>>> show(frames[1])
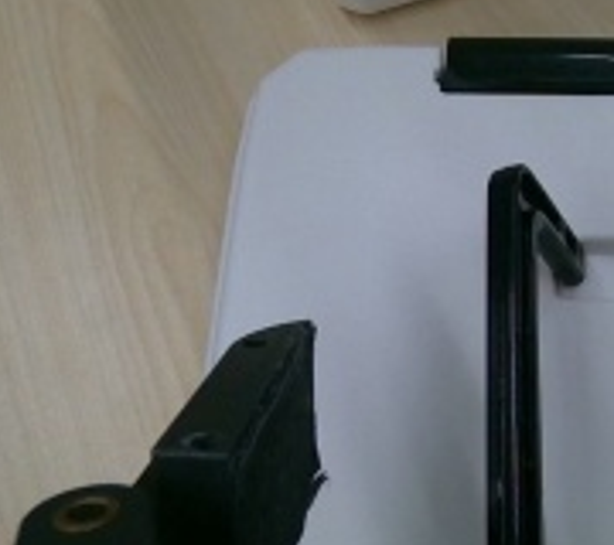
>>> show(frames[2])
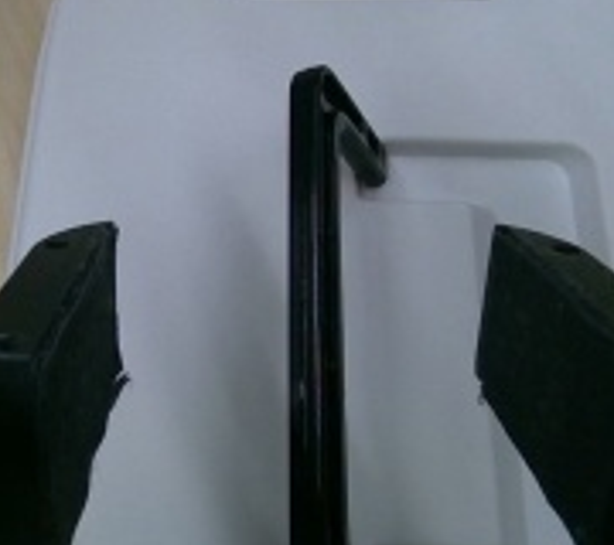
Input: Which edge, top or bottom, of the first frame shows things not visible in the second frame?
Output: Top.
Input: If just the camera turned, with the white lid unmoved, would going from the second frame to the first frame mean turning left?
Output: Yes.
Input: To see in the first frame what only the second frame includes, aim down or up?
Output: Down.
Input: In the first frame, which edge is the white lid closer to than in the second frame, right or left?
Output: Right.
